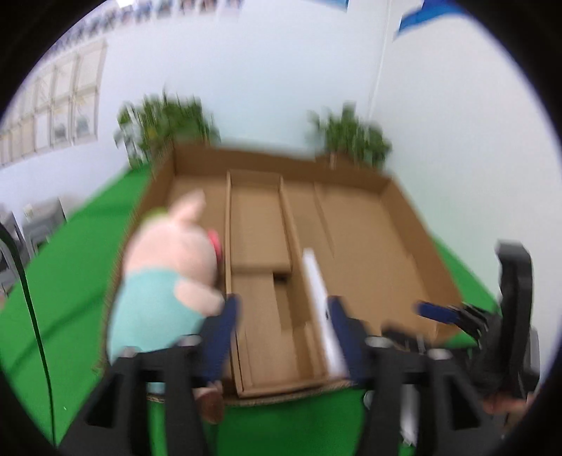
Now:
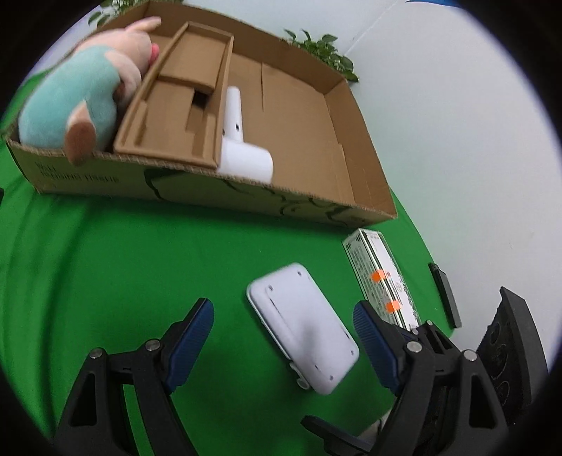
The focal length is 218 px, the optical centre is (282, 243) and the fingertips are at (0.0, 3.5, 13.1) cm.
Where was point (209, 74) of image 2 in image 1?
[280, 247]
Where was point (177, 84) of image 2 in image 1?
[253, 274]
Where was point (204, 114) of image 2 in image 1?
[289, 296]
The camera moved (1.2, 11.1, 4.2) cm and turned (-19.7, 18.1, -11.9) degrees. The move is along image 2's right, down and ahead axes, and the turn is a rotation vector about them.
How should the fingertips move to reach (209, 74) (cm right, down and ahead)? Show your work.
Same point in image 1: (280, 247)
Lens distortion: too large to triangulate
Estimated depth ~ 18.1 cm
Right of the camera ~ -8.3 cm
Down from the camera ~ -19.4 cm
Offset = (right, down, depth) - fingertips = (-8.3, -19.4, 18.1) - (0.0, 3.5, 13.1) = (-8.3, -22.9, 5.0) cm
Would closing now pinch that exact spot? no
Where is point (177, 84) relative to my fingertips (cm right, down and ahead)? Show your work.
Same point in image 1: (253, 274)
Lens distortion: too large to triangulate
Estimated depth ~ 16.4 cm
Right of the camera ~ -11.2 cm
Down from the camera ~ -17.0 cm
Offset = (right, down, depth) - fingertips = (-11.2, -17.0, 16.4) - (0.0, 3.5, 13.1) = (-11.2, -20.5, 3.3) cm
Would closing now pinch that exact spot? no
